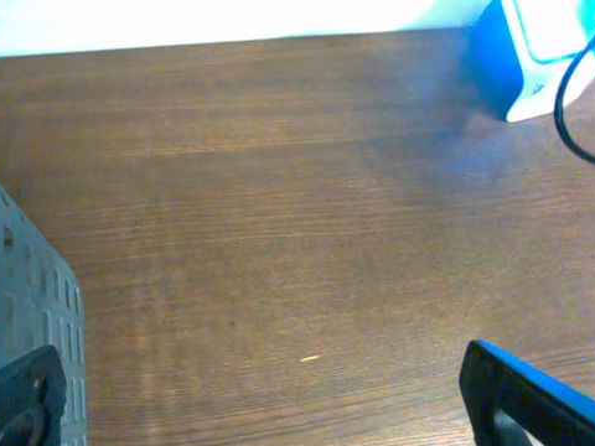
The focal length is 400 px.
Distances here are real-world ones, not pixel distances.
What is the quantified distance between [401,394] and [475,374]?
0.919 ft

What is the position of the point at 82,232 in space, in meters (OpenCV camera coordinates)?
(-0.204, 0.009, 0.366)

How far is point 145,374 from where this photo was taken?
326mm

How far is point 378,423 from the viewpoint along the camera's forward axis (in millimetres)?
334

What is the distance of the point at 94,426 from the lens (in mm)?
307

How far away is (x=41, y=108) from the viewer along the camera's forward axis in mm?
412

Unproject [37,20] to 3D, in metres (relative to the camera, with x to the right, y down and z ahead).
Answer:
(-0.278, -0.217, 0.407)

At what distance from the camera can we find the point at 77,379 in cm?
29.8

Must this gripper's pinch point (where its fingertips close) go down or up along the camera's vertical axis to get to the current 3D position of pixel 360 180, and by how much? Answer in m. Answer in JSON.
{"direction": "up", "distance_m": 0.078}

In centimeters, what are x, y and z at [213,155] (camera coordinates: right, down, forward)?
(-8.7, -7.0, 41.2)

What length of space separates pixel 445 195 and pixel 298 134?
16.5 cm

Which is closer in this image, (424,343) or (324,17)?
(424,343)

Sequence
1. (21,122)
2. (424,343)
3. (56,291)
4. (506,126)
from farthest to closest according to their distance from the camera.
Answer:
(506,126) > (21,122) > (424,343) > (56,291)

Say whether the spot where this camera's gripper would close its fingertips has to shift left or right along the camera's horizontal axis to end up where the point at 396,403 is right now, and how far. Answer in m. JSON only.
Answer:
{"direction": "right", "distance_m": 0.090}

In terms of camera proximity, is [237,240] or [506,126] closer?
[237,240]

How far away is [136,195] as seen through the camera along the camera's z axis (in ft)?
1.268

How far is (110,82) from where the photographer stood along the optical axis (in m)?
0.433

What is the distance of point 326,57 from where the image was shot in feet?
1.563

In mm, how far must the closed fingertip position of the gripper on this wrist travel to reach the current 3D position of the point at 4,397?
52

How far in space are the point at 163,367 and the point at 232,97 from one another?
0.287 m

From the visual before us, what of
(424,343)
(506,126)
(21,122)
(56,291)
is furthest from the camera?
(506,126)

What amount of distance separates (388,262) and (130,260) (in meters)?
0.241

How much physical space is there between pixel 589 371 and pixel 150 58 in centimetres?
53.7

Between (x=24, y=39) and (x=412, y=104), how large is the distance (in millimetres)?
439

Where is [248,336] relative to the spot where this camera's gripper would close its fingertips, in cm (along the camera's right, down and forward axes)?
(-3.5, 6.5, 25.3)

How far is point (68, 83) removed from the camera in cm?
42.7
